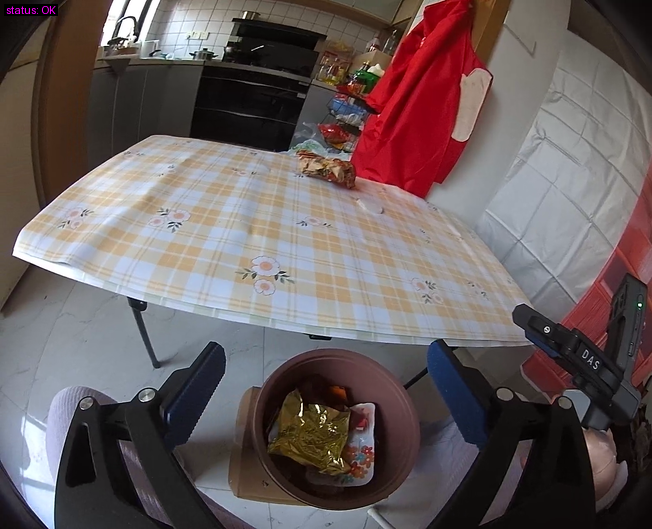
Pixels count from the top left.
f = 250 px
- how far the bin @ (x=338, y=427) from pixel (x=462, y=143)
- 33.2in
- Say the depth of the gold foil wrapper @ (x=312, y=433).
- 12.3in
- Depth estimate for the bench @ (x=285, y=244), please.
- 14.9in
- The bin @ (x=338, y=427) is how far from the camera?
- 13.4in
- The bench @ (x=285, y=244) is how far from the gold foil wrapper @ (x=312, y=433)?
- 11.5in
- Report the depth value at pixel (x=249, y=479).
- 11.6in
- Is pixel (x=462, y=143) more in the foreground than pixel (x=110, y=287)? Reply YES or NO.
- NO
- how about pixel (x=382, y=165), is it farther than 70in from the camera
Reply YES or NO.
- NO
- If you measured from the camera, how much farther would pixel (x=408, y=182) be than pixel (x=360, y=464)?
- 19.5in
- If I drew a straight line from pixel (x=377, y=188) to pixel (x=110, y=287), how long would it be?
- 29.0in
